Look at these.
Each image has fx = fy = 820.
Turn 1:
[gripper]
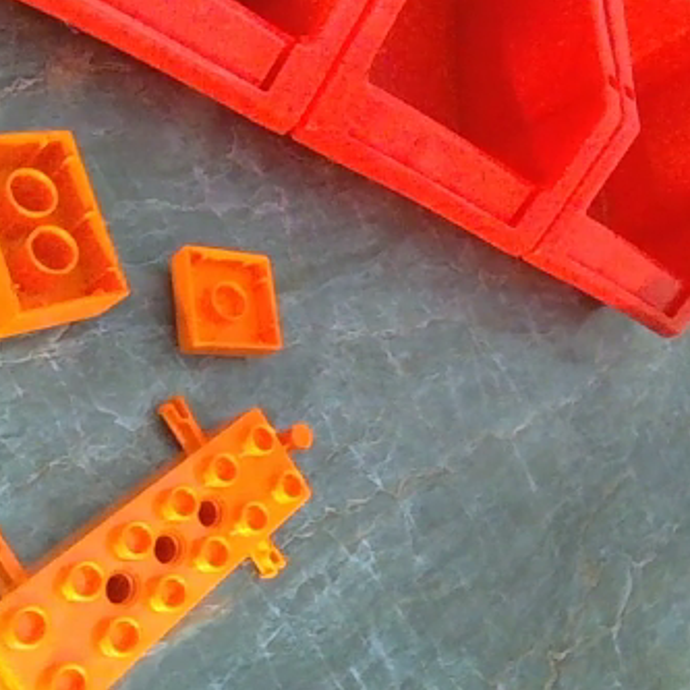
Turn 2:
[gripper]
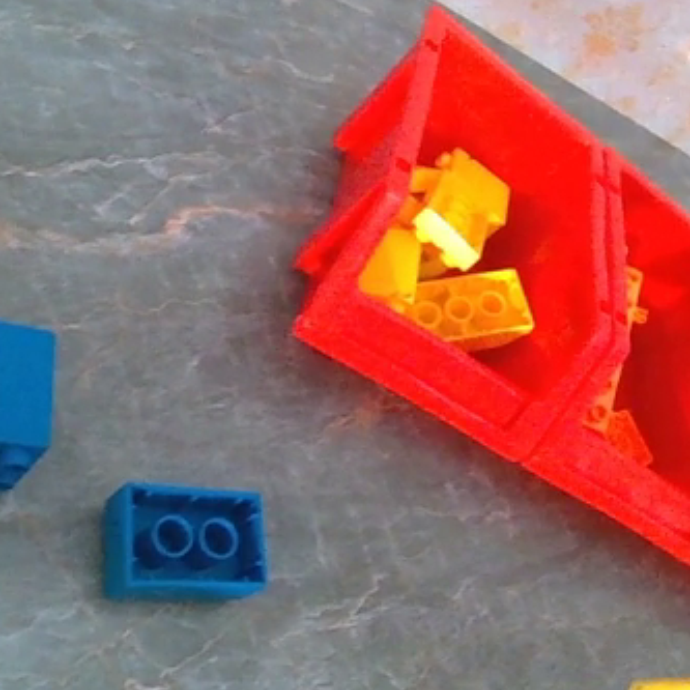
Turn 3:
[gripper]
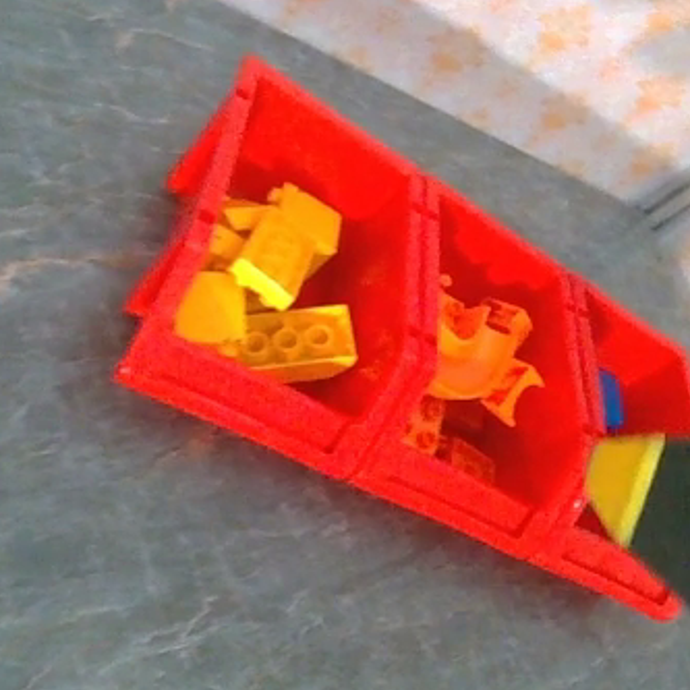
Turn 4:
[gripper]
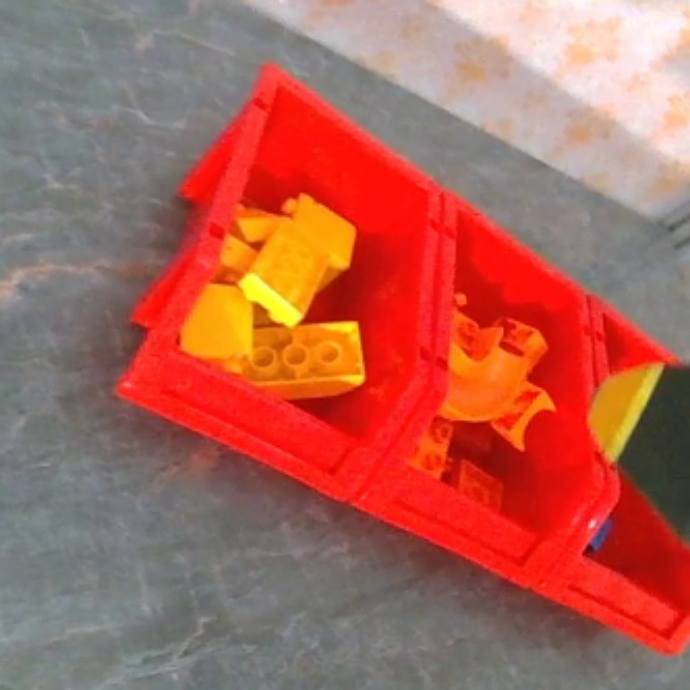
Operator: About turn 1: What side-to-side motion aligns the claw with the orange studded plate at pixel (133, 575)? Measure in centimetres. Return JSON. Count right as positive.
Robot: {"right_cm": -5.3}
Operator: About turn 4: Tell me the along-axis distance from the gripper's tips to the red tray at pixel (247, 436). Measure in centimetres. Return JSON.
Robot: {"value_cm": 23.1}
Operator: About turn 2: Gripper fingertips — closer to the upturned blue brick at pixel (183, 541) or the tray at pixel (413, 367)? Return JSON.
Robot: {"value": "upturned blue brick"}
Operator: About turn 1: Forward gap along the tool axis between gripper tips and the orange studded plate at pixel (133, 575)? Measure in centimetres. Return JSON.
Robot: {"value_cm": 8.6}
